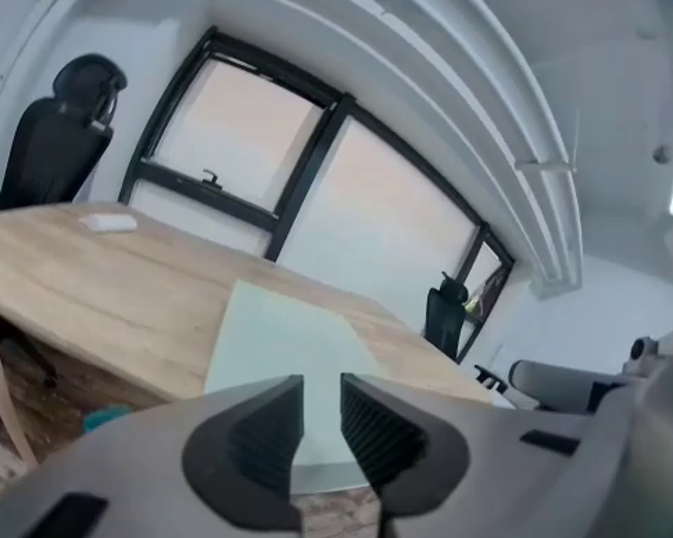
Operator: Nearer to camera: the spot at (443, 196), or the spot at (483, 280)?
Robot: the spot at (443, 196)
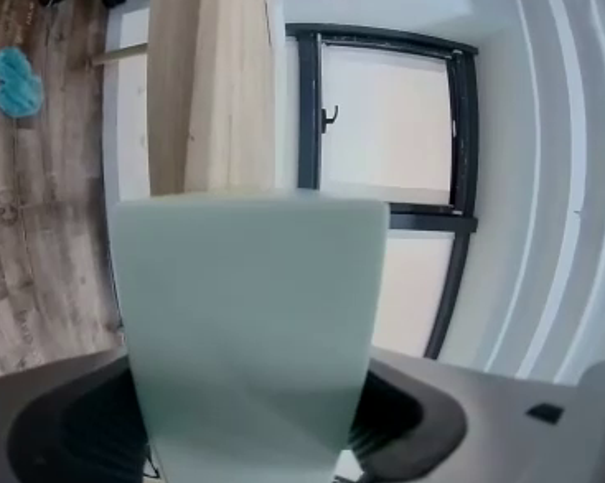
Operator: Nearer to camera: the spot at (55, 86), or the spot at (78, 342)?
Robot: the spot at (55, 86)
